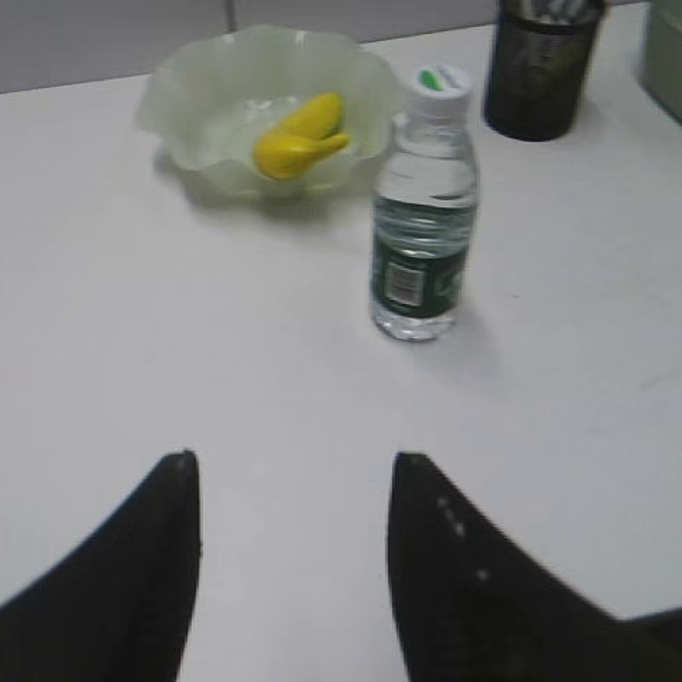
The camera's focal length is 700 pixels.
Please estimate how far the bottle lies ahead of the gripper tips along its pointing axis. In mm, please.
Looks like 278 mm.
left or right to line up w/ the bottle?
Right, I think.
